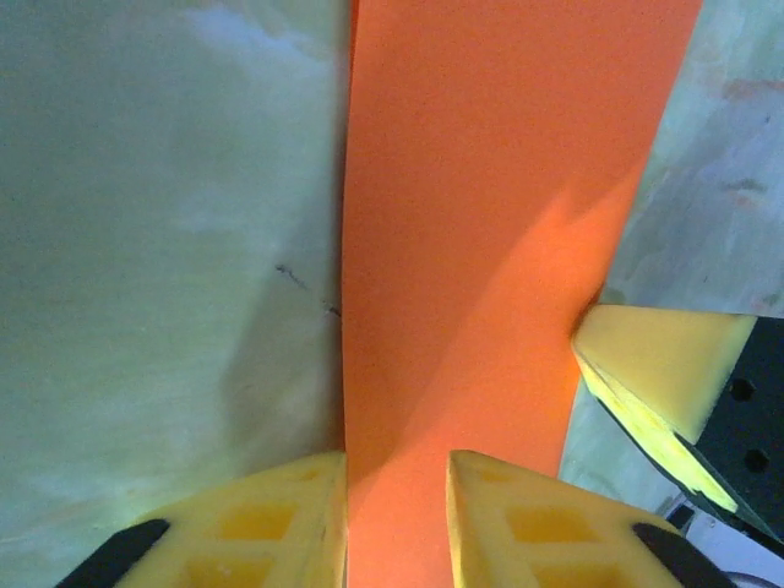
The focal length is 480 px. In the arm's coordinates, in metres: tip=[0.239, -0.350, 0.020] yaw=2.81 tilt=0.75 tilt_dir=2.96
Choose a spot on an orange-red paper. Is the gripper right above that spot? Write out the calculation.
Orange-red paper: pixel (505, 116)
Spot straight below the gripper: (378, 429)
Error right in the image ~ 0.030 m
Error up in the image ~ 0.060 m
Image right, in the arm's axes = (cos(yaw), sin(yaw)) = (cos(2.81), sin(2.81)) = (-0.946, 0.326)
Image up, in the arm's axes = (-sin(yaw), cos(yaw)) = (-0.326, -0.946)
Move = error right * image right + error up * image up = 0.030 * (-0.946, 0.326) + 0.060 * (-0.326, -0.946) = (-0.048, -0.047) m
Target = tip + move = (0.239, -0.350) + (-0.048, -0.047) = (0.191, -0.397) m
Distance to move = sqrt((-0.048)**2 + (-0.047)**2) = 0.067 m
Lined up (within 0.02 m)? 0.067 >= 0.02, so no
